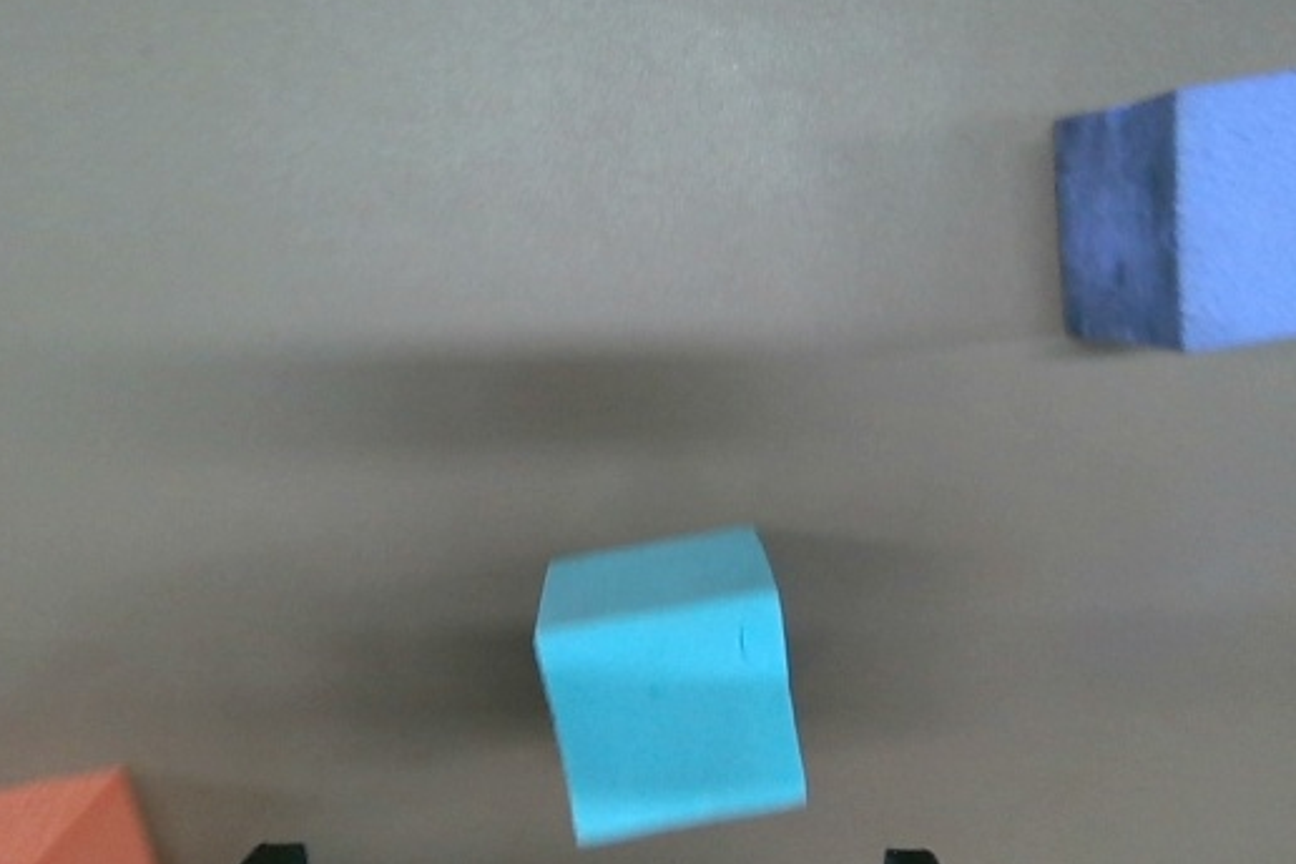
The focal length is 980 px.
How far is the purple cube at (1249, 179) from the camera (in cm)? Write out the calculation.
True size ≈ 6.0 cm
Edges: (1233, 80), (1277, 341)
Apparent size = √((1277 - 1233)² + (341 - 80)²) = 265 px
Distance from the camera = focal length × true size / apparent size = 980 × 6.0 / 265 = 22.2 cm
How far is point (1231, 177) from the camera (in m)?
0.217
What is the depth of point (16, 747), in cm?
30.0
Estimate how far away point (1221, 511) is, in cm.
30.1
